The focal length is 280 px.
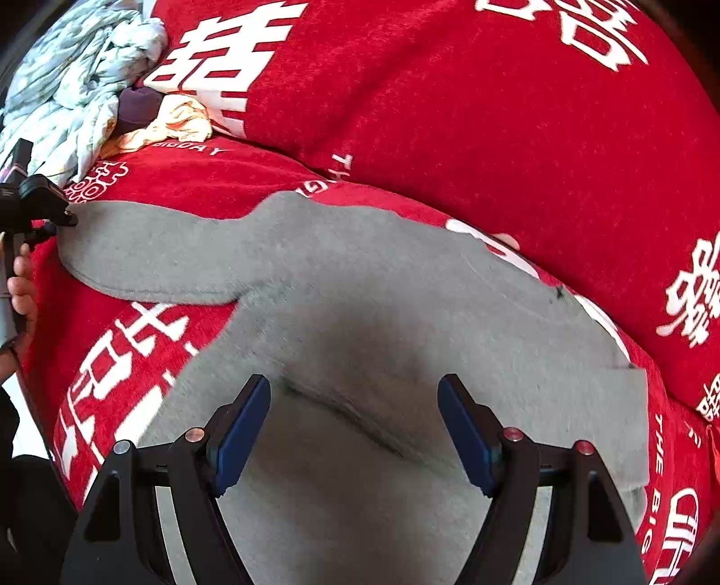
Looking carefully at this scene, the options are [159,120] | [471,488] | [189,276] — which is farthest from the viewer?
[159,120]

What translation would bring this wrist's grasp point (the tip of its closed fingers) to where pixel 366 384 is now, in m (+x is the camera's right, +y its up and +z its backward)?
(0.007, -0.009, -0.029)

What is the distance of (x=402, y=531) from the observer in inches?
4.41

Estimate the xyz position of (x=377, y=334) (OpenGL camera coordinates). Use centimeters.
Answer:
(1.7, -1.8, -18.9)

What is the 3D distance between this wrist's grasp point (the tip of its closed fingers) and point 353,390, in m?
0.029

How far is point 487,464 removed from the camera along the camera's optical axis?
0.063m

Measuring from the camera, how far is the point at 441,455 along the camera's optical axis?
14.2 centimetres

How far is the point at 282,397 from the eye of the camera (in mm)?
150

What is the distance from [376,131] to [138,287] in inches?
12.81

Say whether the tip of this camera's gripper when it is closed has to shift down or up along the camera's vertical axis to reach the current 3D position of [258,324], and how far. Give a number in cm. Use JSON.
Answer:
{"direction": "up", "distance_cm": 2.5}

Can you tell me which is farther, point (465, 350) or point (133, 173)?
point (133, 173)

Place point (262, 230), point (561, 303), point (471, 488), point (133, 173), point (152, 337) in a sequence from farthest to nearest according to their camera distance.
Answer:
1. point (133, 173)
2. point (561, 303)
3. point (262, 230)
4. point (152, 337)
5. point (471, 488)

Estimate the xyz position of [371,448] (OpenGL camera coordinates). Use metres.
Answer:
(0.010, -0.079, -0.141)

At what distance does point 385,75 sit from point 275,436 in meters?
0.384

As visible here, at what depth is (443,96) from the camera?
238mm

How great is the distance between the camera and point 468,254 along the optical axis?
0.912 feet

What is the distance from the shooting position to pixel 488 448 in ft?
0.217

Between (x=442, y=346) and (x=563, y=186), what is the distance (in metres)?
0.240

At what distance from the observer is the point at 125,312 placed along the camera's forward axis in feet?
0.635

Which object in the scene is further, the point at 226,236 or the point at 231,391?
the point at 226,236

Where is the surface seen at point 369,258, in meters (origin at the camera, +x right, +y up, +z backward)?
(0.014, 0.043, -0.241)

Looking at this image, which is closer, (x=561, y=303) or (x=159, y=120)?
(x=561, y=303)

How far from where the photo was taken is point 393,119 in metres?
0.283

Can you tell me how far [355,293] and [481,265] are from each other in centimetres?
15.3

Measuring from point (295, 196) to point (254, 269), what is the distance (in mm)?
111

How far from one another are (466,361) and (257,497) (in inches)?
6.47

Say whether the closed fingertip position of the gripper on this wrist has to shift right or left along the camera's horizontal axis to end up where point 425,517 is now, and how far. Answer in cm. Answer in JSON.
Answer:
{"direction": "right", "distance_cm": 3.9}
